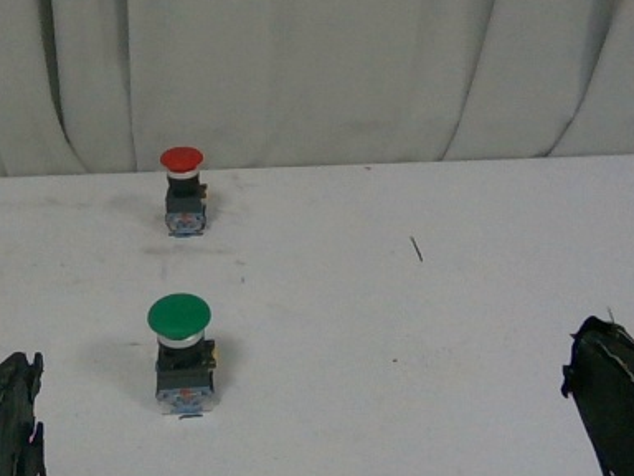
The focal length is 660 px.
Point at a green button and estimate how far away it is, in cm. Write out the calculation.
Location: (177, 316)
Endpoints: (147, 317), (210, 317)
Size in pixels = 210 - 147 = 63 px
Actual size ≈ 3.7 cm
Distance from the camera = focal length · actual size / size in pixels = 660 · 3.7 / 63 = 38.8 cm
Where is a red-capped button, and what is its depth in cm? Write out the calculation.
Location: (180, 159)
Endpoints: (160, 160), (202, 160)
Size in pixels = 202 - 160 = 42 px
Actual size ≈ 3.6 cm
Distance from the camera = focal length · actual size / size in pixels = 660 · 3.6 / 42 = 56.6 cm
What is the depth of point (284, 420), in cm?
42.3
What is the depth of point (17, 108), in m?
0.65
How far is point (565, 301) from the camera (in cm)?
51.5
